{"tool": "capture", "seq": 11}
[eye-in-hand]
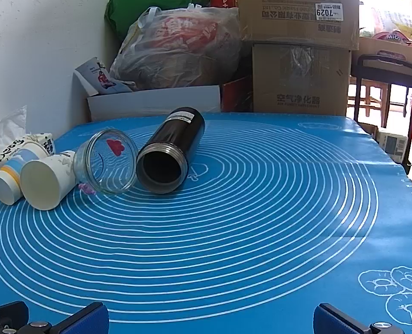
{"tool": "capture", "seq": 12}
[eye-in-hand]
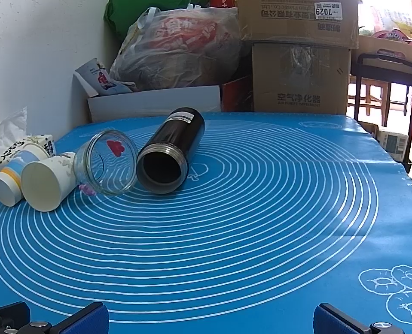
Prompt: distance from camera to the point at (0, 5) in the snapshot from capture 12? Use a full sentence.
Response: The range from the camera to the point at (0, 5) in the snapshot from capture 12 is 48.8 centimetres.

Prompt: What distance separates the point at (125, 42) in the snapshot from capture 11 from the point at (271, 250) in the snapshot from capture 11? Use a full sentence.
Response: distance from the point at (125, 42) in the snapshot from capture 11 to the point at (271, 250) in the snapshot from capture 11 is roughly 81.3 centimetres

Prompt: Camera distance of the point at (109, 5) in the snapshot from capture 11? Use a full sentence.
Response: By my estimate, the point at (109, 5) in the snapshot from capture 11 is 90.7 centimetres from the camera.

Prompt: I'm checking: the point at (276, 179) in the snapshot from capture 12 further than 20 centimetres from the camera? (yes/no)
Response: Yes

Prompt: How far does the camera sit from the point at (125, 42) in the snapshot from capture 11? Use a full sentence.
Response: The point at (125, 42) in the snapshot from capture 11 sits 88.1 centimetres from the camera.

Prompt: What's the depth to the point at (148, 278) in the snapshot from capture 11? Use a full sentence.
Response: Seen from the camera, the point at (148, 278) in the snapshot from capture 11 lies at a depth of 24.4 centimetres.

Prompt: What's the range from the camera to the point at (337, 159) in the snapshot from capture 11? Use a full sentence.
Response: The photo places the point at (337, 159) in the snapshot from capture 11 at a depth of 45.5 centimetres.

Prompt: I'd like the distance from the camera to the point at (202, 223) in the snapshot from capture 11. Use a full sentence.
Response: The range from the camera to the point at (202, 223) in the snapshot from capture 11 is 31.7 centimetres.

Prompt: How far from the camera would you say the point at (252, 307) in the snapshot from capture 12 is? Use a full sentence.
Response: The range from the camera to the point at (252, 307) in the snapshot from capture 12 is 20.8 centimetres.

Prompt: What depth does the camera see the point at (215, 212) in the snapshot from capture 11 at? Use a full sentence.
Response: In camera coordinates, the point at (215, 212) in the snapshot from capture 11 has a depth of 33.5 centimetres.

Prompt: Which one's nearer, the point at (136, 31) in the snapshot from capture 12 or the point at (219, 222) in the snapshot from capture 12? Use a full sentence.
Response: Between the point at (136, 31) in the snapshot from capture 12 and the point at (219, 222) in the snapshot from capture 12, the one more in the foreground is the point at (219, 222) in the snapshot from capture 12.

